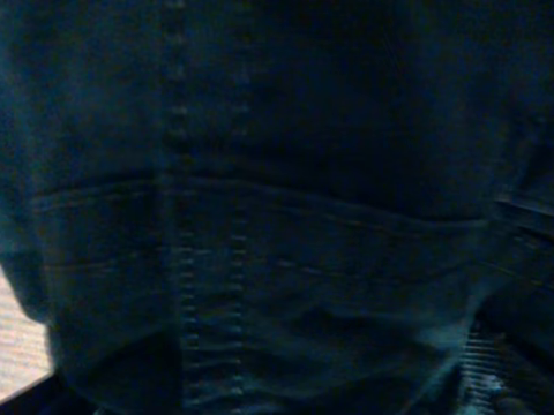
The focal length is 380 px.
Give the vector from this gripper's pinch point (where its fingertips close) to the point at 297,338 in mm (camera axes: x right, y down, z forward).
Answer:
(-3, 0, 1)

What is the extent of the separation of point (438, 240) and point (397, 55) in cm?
4.5

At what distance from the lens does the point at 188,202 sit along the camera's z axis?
3.32 inches

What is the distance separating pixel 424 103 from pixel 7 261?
3.98 inches

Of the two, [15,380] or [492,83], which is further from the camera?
[15,380]

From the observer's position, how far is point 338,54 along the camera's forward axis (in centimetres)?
7.5

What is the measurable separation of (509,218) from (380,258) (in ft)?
0.116

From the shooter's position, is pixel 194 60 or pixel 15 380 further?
pixel 15 380

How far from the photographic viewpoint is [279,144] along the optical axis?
0.082m

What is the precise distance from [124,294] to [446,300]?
7.9 centimetres

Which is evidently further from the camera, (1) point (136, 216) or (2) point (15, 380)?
(2) point (15, 380)

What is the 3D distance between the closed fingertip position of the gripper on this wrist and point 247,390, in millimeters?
21

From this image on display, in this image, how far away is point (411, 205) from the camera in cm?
8.8

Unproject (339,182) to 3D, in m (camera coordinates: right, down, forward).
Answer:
(0.015, -0.006, 0.085)

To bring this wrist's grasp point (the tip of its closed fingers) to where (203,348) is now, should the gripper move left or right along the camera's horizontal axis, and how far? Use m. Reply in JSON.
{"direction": "left", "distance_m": 0.026}

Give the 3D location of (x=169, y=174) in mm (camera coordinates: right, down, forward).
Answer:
(-23, -7, 83)

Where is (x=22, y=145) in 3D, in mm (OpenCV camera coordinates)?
(-53, -13, 83)

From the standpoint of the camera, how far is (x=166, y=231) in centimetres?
8.6

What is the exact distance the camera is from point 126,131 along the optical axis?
0.265 feet

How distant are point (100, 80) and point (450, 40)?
0.072 m

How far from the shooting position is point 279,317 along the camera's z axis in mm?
94

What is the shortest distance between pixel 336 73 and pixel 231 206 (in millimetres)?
37

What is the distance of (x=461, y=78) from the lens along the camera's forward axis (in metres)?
0.079

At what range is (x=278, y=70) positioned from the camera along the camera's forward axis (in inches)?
2.98
